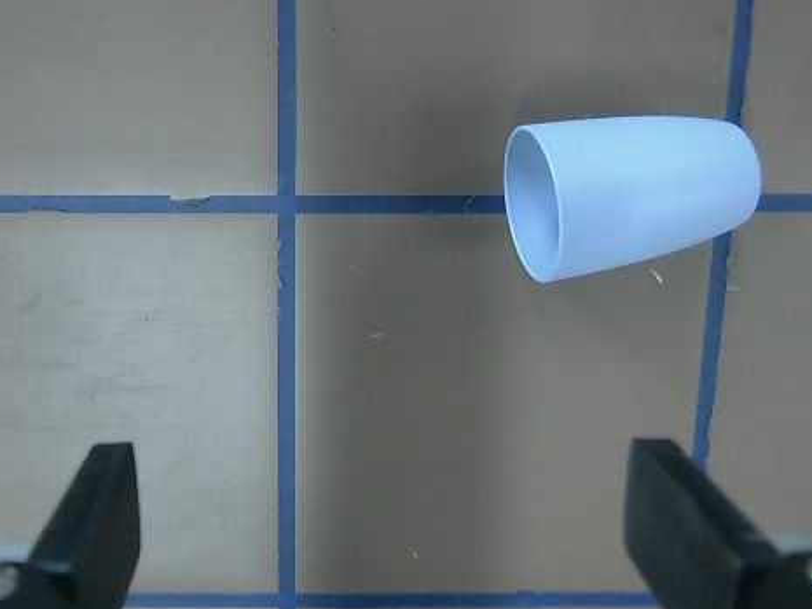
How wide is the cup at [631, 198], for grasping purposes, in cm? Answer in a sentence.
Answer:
The span of the cup at [631, 198] from edge to edge is 7.0 cm.
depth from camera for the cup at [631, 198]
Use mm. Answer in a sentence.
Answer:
Seen from the camera, the cup at [631, 198] lies at a depth of 377 mm.
